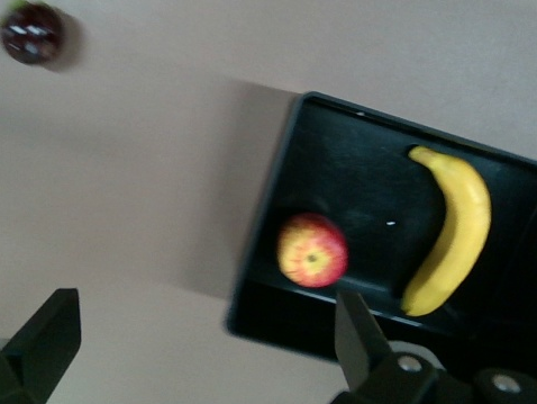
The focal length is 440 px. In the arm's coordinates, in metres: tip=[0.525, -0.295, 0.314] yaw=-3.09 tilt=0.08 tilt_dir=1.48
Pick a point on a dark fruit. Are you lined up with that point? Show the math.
Dark fruit: pixel (33, 32)
Where the gripper would land: (229, 156)
Offset right in the image ≈ -0.181 m
Offset up in the image ≈ 0.130 m
Image right, in the arm's axes = (cos(yaw), sin(yaw)) = (cos(-3.09), sin(-3.09)) = (-0.999, -0.052)
Image up, in the arm's axes = (-sin(yaw), cos(yaw)) = (0.052, -0.999)
Move = offset right · image right + offset up · image up = -0.181 · (-0.999, -0.052) + 0.130 · (0.052, -0.999) = (0.188, -0.120) m
Goal = tip + move = (0.525, -0.295) + (0.188, -0.120) = (0.713, -0.415) m
Distance to move = √(0.188² + (-0.120)²) = 0.223 m
Lined up (within 0.02 m)? 0.223 ≥ 0.02, so no
